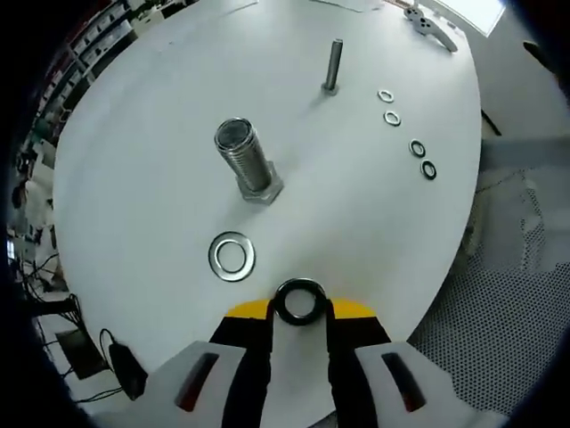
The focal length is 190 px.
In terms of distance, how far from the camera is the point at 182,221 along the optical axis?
132 millimetres

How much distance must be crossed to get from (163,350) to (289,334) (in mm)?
131

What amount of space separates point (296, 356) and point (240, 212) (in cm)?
11.8

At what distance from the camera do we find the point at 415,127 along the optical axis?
5.83 inches

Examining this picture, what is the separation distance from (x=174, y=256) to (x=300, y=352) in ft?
0.410

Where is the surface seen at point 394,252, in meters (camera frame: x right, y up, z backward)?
(0.074, -0.028, -0.128)

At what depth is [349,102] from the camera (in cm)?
15.1

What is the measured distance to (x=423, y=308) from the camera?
0.391ft

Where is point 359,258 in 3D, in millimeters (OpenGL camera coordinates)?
(45, -30, -127)

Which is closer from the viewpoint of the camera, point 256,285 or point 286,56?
point 256,285

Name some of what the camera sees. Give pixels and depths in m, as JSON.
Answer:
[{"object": "dark washer", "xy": [299, 301], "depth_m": 0.122}, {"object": "white counter", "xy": [142, 168], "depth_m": 0.141}, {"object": "thick threaded stud", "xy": [245, 160], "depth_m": 0.081}, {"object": "larger silver washer", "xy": [232, 256], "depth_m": 0.128}, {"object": "slimmer bolt", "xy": [333, 66], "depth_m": 0.119}]

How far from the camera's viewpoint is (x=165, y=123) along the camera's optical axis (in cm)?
15.1

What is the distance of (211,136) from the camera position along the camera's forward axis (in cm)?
14.5

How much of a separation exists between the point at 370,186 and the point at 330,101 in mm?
90

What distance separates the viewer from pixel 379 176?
13.8 cm

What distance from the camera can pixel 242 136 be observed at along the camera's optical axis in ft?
0.233

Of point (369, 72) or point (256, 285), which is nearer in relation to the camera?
point (256, 285)
